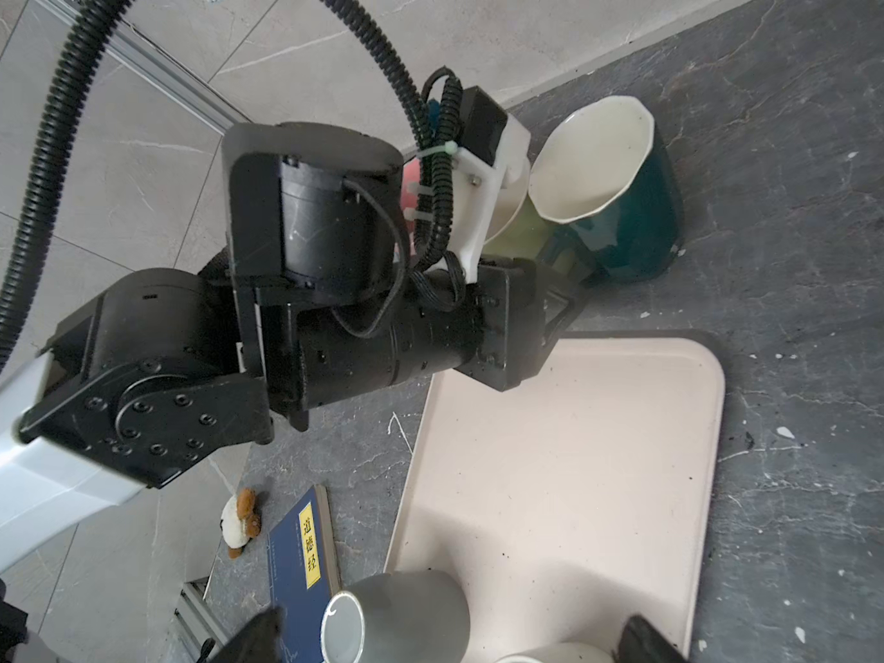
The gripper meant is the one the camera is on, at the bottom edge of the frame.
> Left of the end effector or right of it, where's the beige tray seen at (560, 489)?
right
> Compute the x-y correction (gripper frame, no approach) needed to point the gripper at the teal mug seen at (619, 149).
right by 11.0 cm, up by 9.2 cm
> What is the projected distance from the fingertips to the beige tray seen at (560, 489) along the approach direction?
around 21.4 cm
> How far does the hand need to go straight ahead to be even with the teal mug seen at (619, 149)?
around 26.7 cm
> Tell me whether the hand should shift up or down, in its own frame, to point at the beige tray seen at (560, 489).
down
